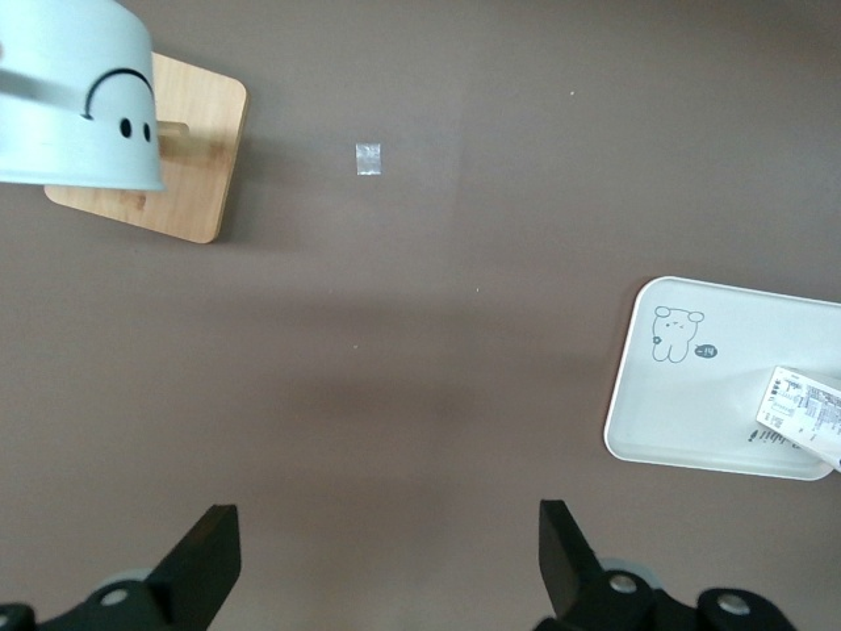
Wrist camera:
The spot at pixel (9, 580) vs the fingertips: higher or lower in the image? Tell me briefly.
The spot at pixel (9, 580) is lower in the image.
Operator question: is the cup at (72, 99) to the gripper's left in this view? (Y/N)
Y
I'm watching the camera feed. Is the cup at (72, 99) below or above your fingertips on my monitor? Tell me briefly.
In the photo, the cup at (72, 99) is above the fingertips.
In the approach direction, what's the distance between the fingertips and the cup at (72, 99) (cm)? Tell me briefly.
7.7 cm from the fingertips.
